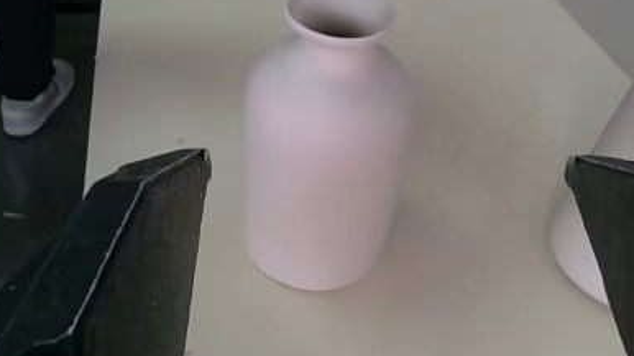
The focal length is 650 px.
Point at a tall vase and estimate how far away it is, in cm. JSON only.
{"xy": [329, 95], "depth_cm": 25.7}
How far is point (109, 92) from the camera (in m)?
0.422
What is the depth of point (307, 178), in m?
0.271
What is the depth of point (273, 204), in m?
0.291
